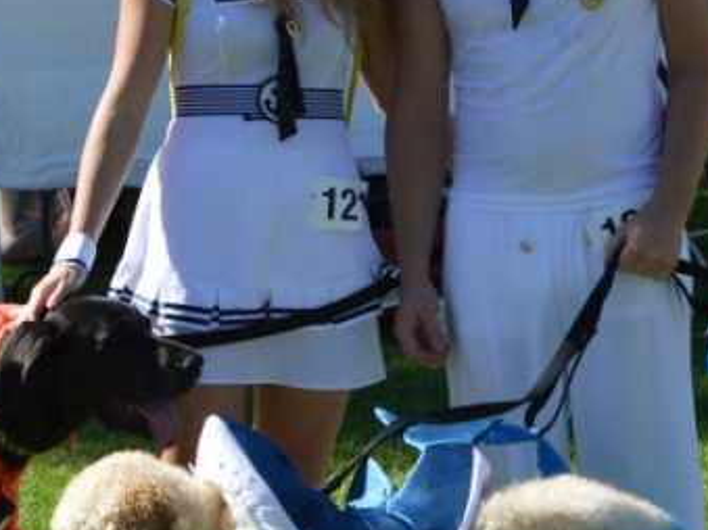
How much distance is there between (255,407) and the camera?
13.7 ft

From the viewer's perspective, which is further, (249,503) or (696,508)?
(696,508)

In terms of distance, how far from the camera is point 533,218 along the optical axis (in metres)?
3.88

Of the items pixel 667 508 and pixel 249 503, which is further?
pixel 667 508

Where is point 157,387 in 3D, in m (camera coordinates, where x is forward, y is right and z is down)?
(3.70, -0.36, 0.23)

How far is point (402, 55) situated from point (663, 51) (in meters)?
0.50

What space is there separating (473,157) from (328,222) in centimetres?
31

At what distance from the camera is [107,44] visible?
8.66 m

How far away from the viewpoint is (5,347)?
3.76 meters

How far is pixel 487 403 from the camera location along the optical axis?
393 centimetres

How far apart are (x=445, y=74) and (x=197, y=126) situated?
49 cm

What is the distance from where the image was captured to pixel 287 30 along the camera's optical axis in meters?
3.86

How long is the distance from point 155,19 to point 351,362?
78 cm

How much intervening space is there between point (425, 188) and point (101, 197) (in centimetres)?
63

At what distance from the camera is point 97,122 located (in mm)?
3961

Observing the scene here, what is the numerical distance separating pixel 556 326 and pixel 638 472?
1.16 ft

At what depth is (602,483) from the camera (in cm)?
383

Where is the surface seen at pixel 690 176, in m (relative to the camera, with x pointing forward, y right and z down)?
(3.81, 0.62, -0.16)

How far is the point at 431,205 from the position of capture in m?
3.95

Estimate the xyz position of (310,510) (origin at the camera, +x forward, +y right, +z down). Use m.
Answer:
(3.38, -0.07, 0.41)
